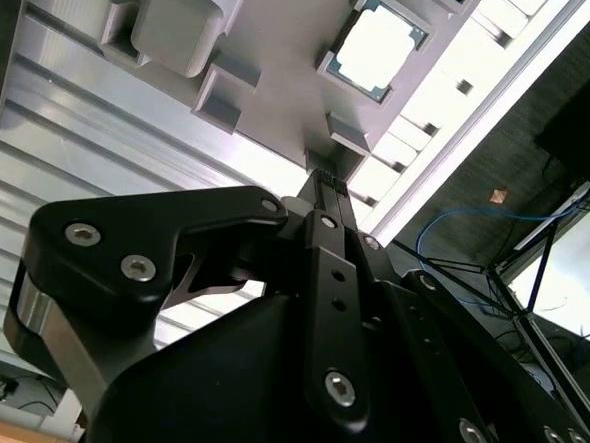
**Question:** So how far is point <359, 119> from point <454, 411>?
1) 152mm
2) 269mm
**Answer:** 2) 269mm

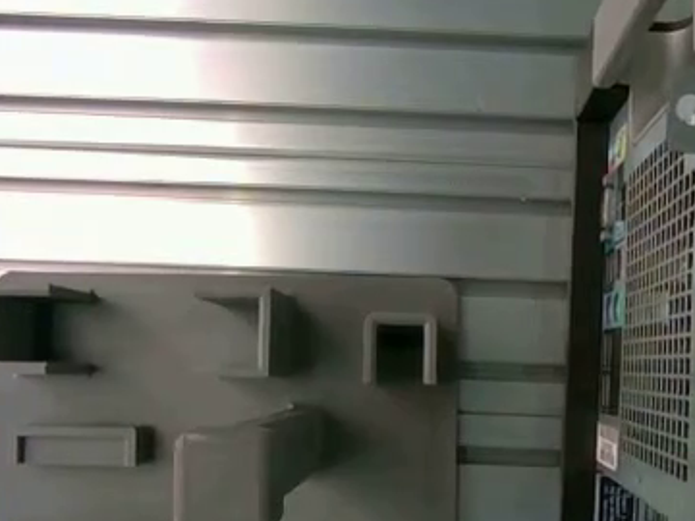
**Question:** So how far is point <278, 141> from point <111, 155>?
1) 81mm
2) 151mm
**Answer:** 1) 81mm

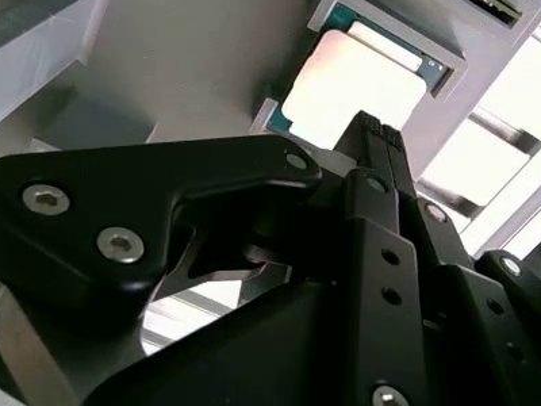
**Question:** So how far is point <39, 317> from point <127, 58>?
1) 430mm
2) 151mm
3) 723mm
4) 255mm
**Answer:** 2) 151mm

